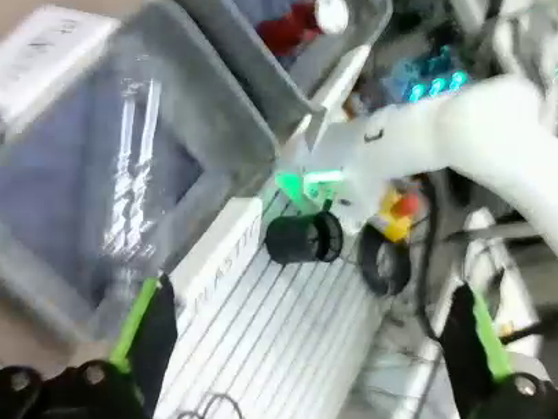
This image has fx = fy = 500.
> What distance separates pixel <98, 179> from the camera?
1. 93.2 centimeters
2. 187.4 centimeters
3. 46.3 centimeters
3.
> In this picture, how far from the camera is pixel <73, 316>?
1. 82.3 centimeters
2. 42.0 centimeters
2.
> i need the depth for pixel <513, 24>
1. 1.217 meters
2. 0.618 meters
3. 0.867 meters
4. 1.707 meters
4.
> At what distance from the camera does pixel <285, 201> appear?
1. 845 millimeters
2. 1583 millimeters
1.
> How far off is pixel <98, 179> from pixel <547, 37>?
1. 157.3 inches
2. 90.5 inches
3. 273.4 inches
2.
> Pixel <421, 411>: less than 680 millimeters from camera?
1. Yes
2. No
2.
